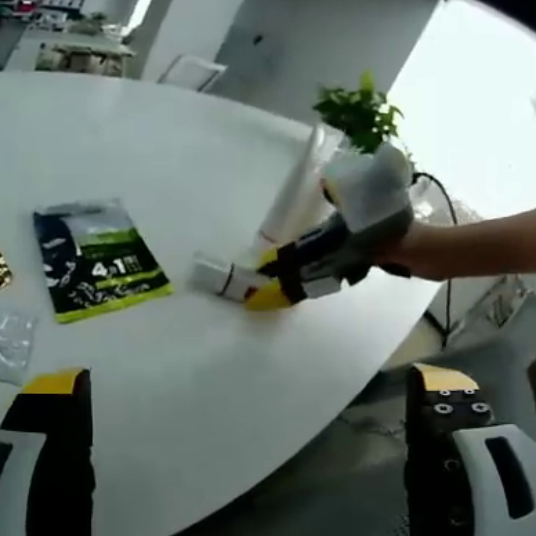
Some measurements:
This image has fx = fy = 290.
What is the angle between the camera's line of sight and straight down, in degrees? 56°
